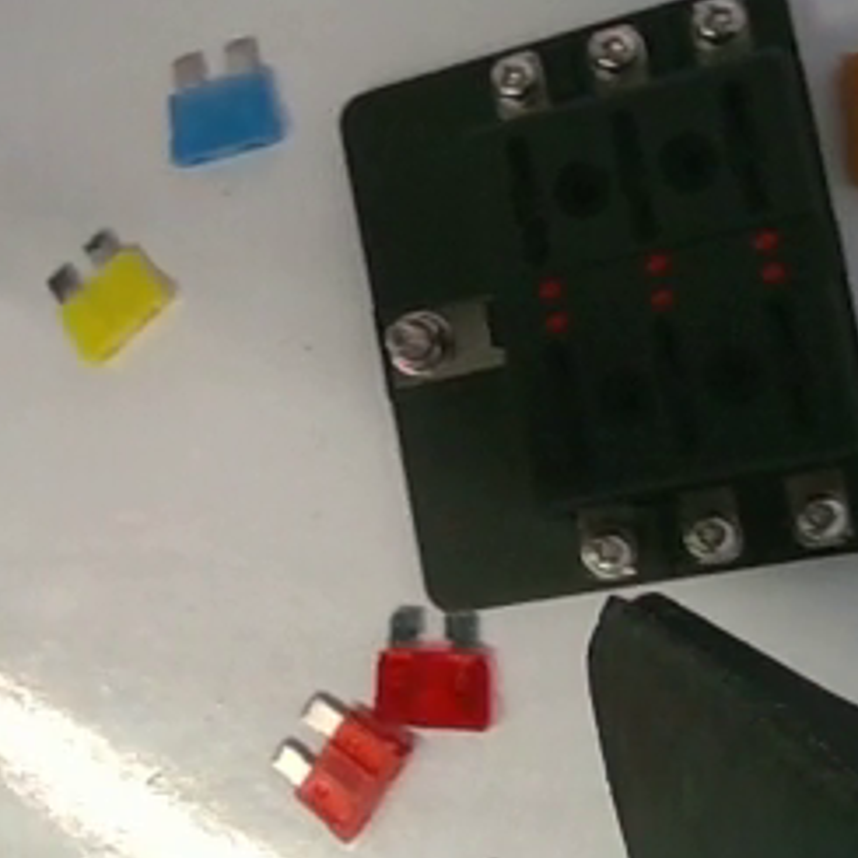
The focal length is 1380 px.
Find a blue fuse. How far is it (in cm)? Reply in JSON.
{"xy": [225, 113], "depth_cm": 23.3}
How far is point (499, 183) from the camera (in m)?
0.199
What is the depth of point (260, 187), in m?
0.234
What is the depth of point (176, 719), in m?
0.241
